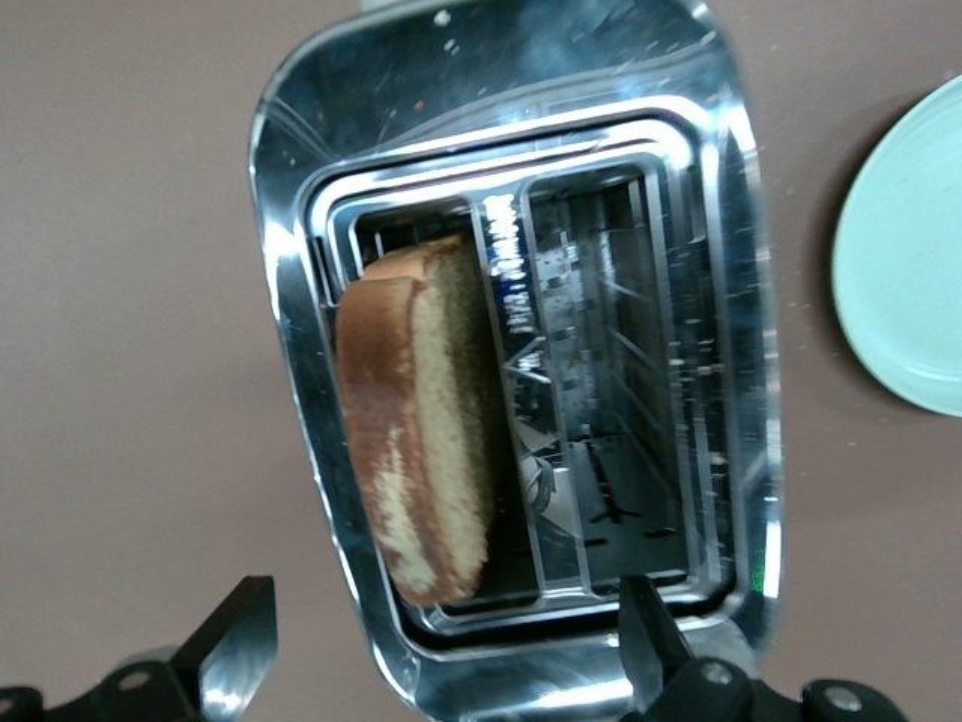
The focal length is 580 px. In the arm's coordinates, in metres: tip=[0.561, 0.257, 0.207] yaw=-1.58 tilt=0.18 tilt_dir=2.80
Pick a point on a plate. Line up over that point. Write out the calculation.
Plate: pixel (896, 259)
Spot straight below the gripper: (449, 587)
Offset right in the image: about 0.239 m
Offset up in the image: about 0.074 m
Image right, in the arm's axes = (cos(yaw), sin(yaw)) = (cos(-1.58), sin(-1.58)) = (-0.009, -1.000)
Image up, in the arm's axes = (-sin(yaw), cos(yaw)) = (1.000, -0.009)
Move = offset right * image right + offset up * image up = 0.239 * (-0.009, -1.000) + 0.074 * (1.000, -0.009) = (0.072, -0.240) m
Goal = tip + move = (0.561, 0.257) + (0.072, -0.240) = (0.633, 0.017) m
Length of the move = sqrt(0.072^2 + (-0.240)^2) = 0.251 m
Already lined up (within 0.02 m)? 0.251 >= 0.02, so no
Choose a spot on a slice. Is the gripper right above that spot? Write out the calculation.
Slice: pixel (423, 402)
Spot straight below the gripper: (449, 587)
Offset right in the image: about -0.006 m
Offset up in the image: about 0.055 m
Image right, in the arm's axes = (cos(yaw), sin(yaw)) = (cos(-1.58), sin(-1.58)) = (-0.009, -1.000)
Image up, in the arm's axes = (-sin(yaw), cos(yaw)) = (1.000, -0.009)
Move = offset right * image right + offset up * image up = -0.006 * (-0.009, -1.000) + 0.055 * (1.000, -0.009) = (0.055, 0.006) m
Goal = tip + move = (0.561, 0.257) + (0.055, 0.006) = (0.616, 0.263) m
Length of the move = sqrt(0.055^2 + 0.006^2) = 0.055 m
Lined up (within 0.02 m)? 0.055 >= 0.02, so no
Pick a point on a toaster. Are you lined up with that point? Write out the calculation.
Toaster: pixel (568, 134)
Spot straight below the gripper: (449, 587)
Offset right in the image: about 0.033 m
Offset up in the image: about 0.123 m
Image right, in the arm's axes = (cos(yaw), sin(yaw)) = (cos(-1.58), sin(-1.58)) = (-0.009, -1.000)
Image up, in the arm's axes = (-sin(yaw), cos(yaw)) = (1.000, -0.009)
Move = offset right * image right + offset up * image up = 0.033 * (-0.009, -1.000) + 0.123 * (1.000, -0.009) = (0.123, -0.034) m
Goal = tip + move = (0.561, 0.257) + (0.123, -0.034) = (0.684, 0.223) m
Length of the move = sqrt(0.123^2 + (-0.034)^2) = 0.128 m
Lined up (within 0.02 m)? 0.128 >= 0.02, so no
